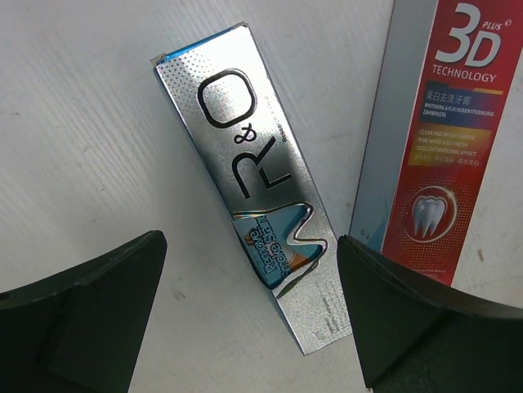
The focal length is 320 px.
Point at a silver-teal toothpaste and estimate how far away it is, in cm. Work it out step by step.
Location: (261, 205)
Endpoints: (197, 41), (329, 344)
Apparent size = √((329 - 197)² + (344 - 41)²) = 331 px
Physical size ≈ 18.3 cm
Depth = focal length · physical size / apparent size = 320 · 18.3 / 331 = 17.7 cm
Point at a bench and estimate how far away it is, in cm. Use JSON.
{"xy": [82, 123], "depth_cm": 17.7}
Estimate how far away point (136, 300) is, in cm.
11.5
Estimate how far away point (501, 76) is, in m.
0.167
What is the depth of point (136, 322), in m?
0.116
